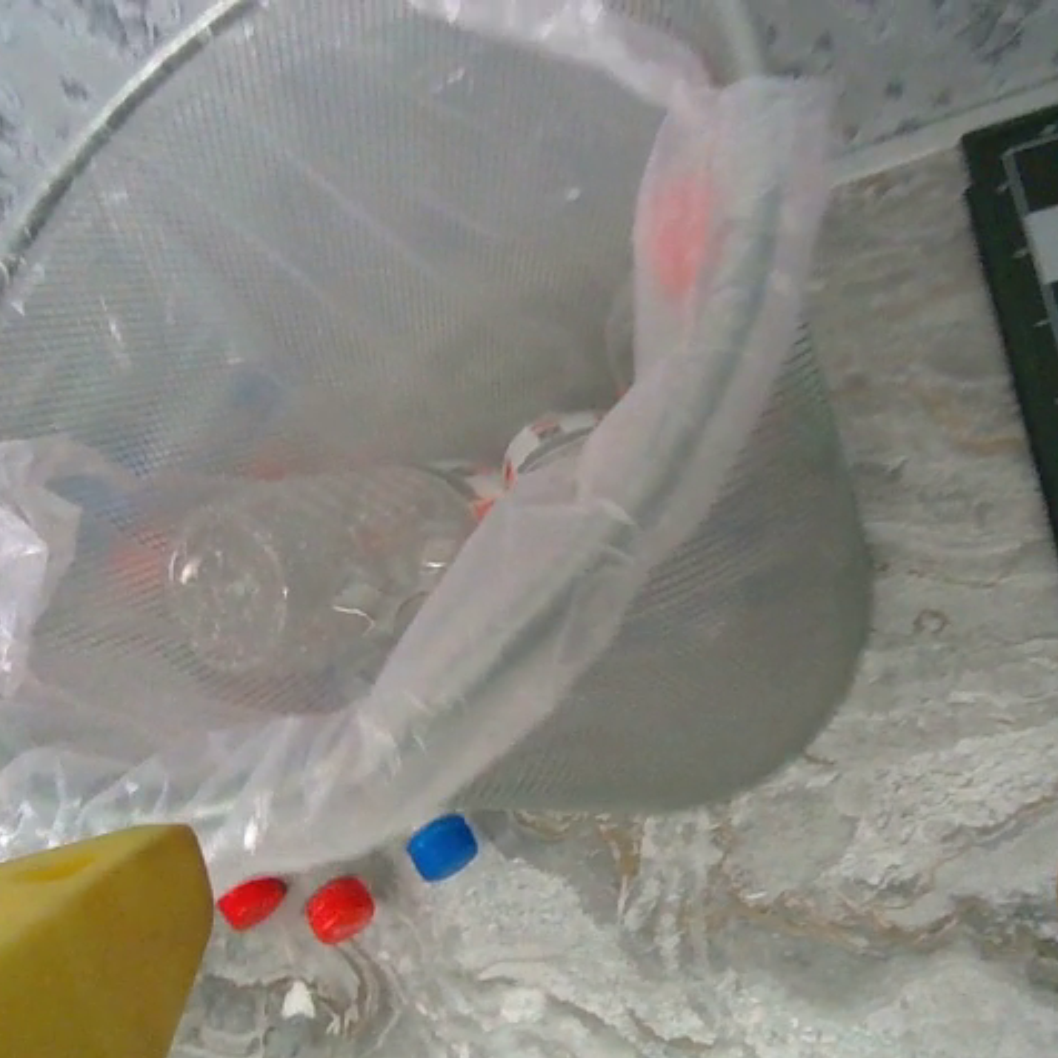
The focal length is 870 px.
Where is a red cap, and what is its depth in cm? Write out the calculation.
Location: (341, 910)
Endpoints: (312, 929), (367, 892)
Apparent size = √((367 - 312)² + (929 - 892)²) = 66 px
Physical size ≈ 3.0 cm
Depth = focal length · physical size / apparent size = 870 · 3.0 / 66 = 39.5 cm
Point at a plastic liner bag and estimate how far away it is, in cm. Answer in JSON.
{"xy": [25, 767], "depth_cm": 17.5}
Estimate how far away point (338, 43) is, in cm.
29.9
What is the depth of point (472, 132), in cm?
33.0
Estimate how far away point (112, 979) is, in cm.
7.8
